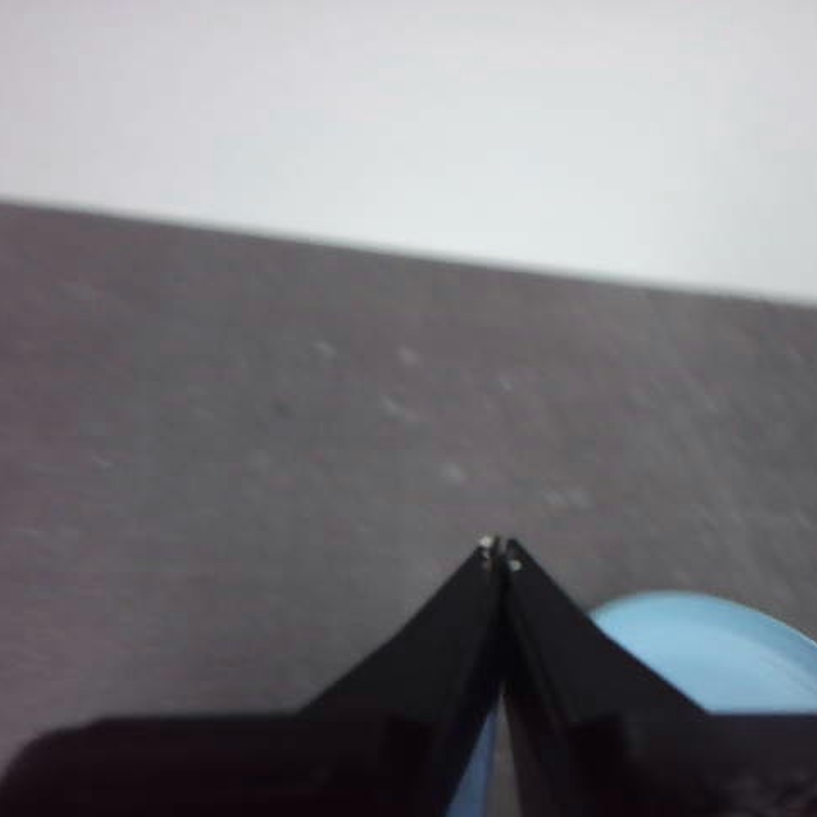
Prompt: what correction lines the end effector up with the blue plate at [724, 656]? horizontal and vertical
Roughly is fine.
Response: 12 cm right, 20 cm down

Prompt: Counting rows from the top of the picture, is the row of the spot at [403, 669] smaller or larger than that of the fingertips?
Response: larger

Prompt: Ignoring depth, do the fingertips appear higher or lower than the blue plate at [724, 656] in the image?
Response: higher

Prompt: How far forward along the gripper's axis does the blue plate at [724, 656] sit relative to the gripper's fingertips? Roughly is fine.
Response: 24 cm

